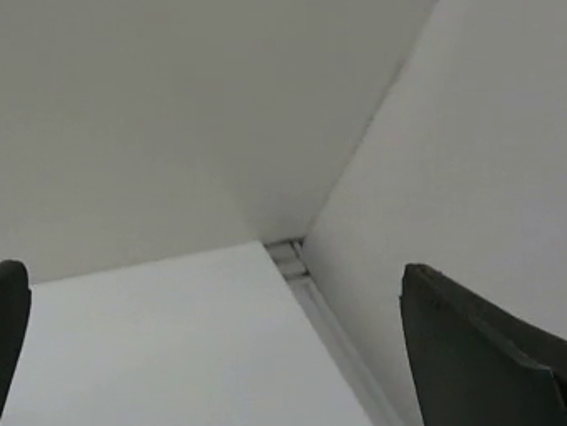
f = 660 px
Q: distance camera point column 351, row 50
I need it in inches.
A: 27 inches.
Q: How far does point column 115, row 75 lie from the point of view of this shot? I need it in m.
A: 0.57 meters.
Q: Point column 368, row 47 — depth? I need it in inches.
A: 28 inches.
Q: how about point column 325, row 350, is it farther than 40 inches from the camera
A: No.
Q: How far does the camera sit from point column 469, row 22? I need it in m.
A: 0.67 meters.
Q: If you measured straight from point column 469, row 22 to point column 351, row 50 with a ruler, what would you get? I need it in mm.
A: 121 millimeters.
